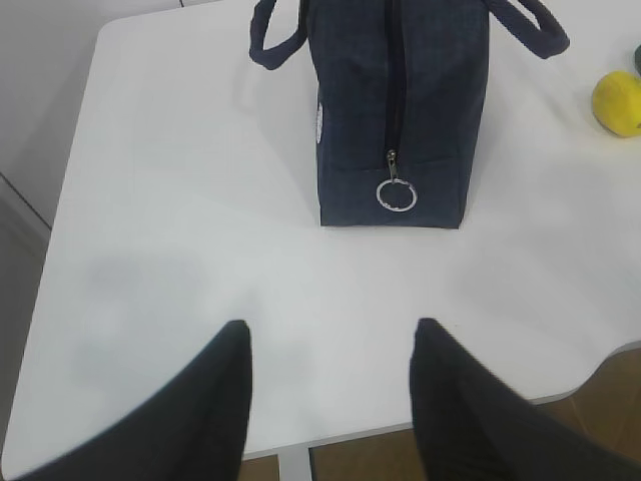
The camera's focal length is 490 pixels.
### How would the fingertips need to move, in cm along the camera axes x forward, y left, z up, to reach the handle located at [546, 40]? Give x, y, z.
(19.9, -14.3, 15.0)

